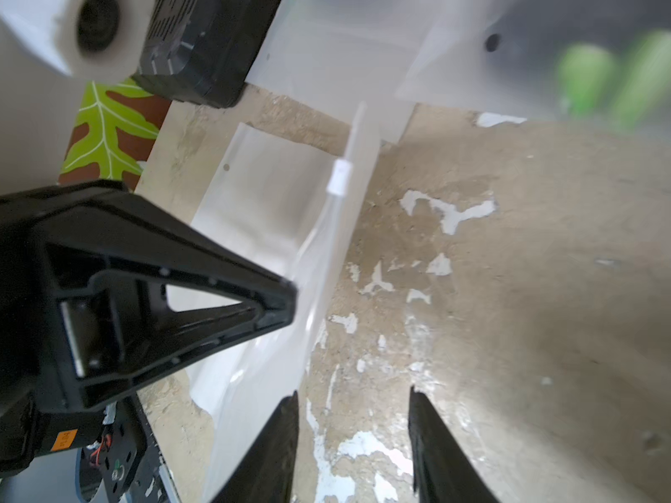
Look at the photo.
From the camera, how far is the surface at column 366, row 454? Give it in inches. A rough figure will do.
Around 7 in.

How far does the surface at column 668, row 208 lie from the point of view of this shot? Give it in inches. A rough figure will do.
Around 5 in.

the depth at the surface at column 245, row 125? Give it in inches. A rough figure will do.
Around 14 in.

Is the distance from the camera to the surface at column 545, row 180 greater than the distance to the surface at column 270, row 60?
No.

